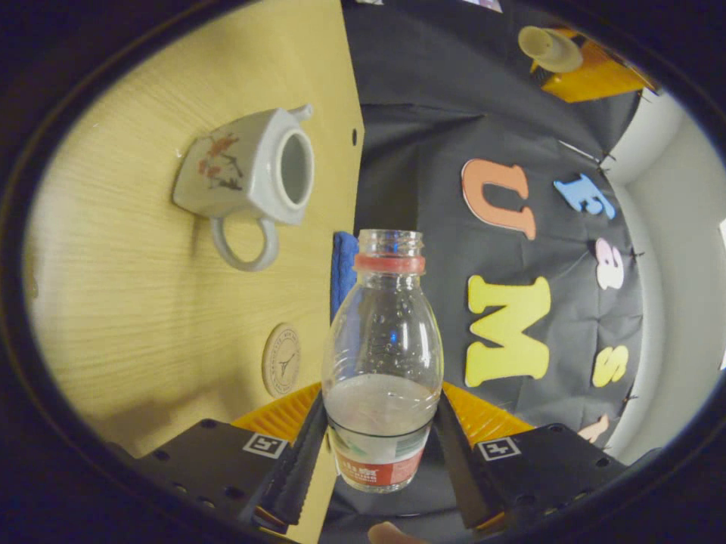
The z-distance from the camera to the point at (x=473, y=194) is 76.1 cm.
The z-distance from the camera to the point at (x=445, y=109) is 81.8 cm.
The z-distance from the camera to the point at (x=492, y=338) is 62.8 cm.
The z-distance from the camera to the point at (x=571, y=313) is 64.0 cm.
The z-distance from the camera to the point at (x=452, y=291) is 67.4 cm.
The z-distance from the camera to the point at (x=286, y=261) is 29.3 cm.
